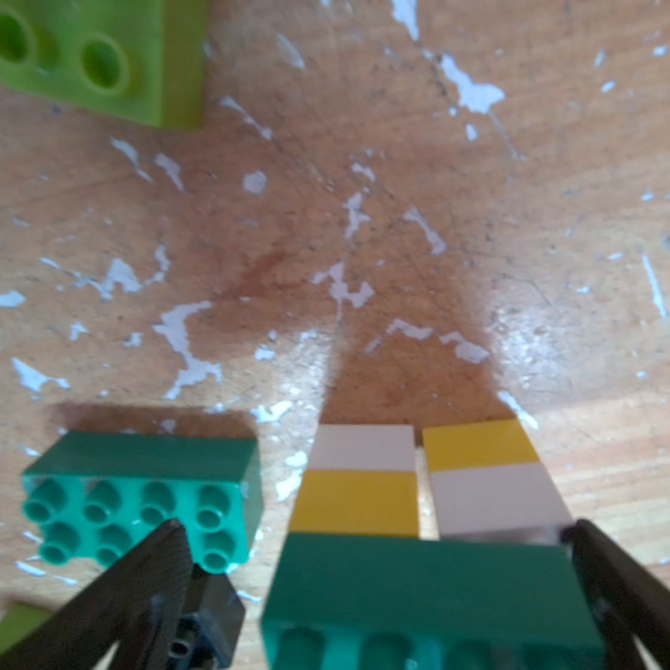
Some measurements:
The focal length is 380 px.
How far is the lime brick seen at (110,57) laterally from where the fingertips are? left by 51 mm
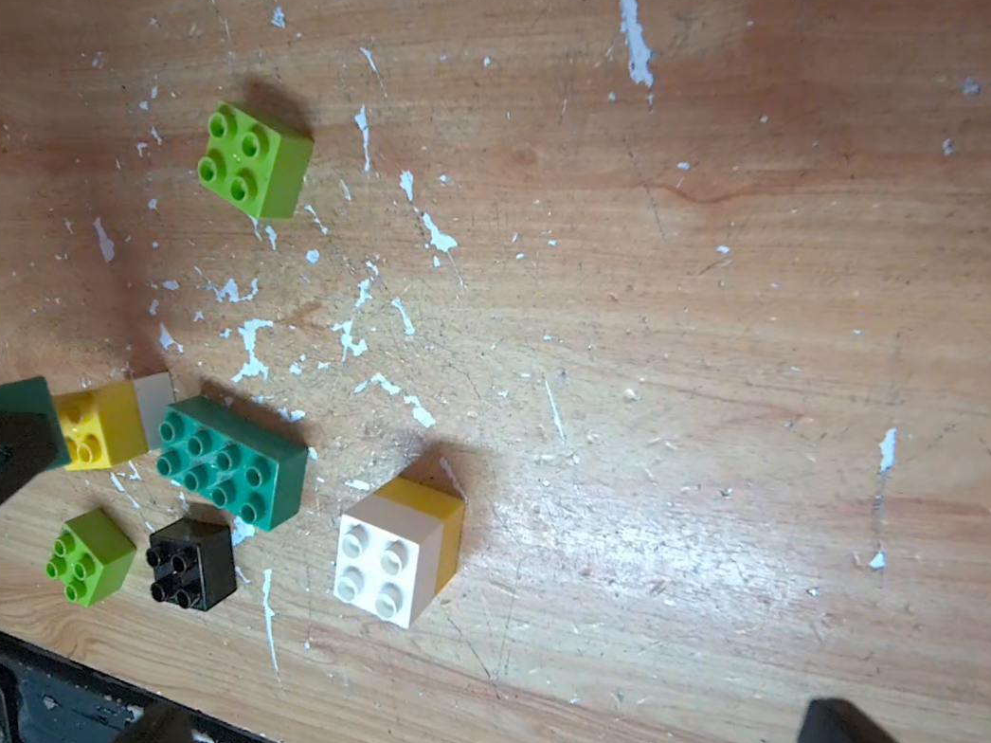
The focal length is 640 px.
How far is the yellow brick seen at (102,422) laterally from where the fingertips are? left by 169 mm
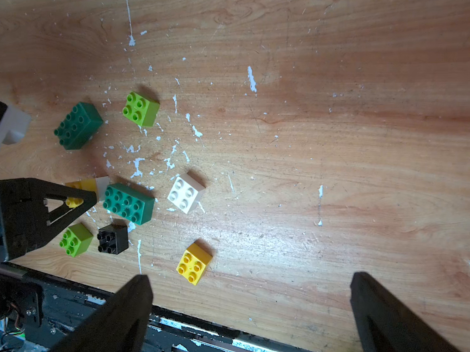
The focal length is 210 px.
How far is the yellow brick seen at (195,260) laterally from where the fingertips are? left by 69 mm
